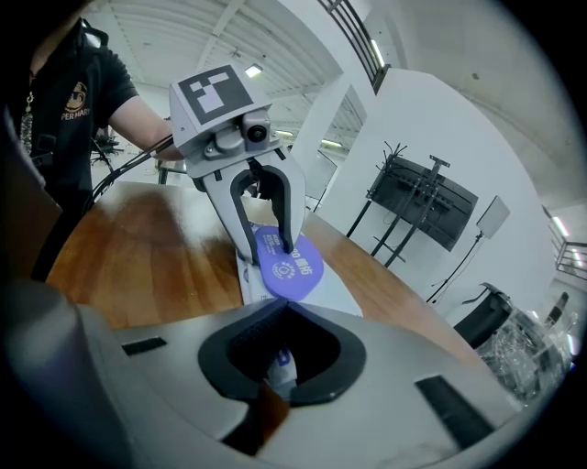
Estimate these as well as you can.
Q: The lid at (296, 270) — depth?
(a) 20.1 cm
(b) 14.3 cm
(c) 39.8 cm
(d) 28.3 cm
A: b
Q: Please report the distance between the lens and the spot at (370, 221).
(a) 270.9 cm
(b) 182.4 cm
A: b
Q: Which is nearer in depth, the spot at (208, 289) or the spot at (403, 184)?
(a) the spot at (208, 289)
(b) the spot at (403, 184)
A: a
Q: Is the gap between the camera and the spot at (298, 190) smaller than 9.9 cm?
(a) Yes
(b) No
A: b
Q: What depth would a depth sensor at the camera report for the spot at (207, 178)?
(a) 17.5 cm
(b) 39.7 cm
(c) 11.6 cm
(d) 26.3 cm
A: c
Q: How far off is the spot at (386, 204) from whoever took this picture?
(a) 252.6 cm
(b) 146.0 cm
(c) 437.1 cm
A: b
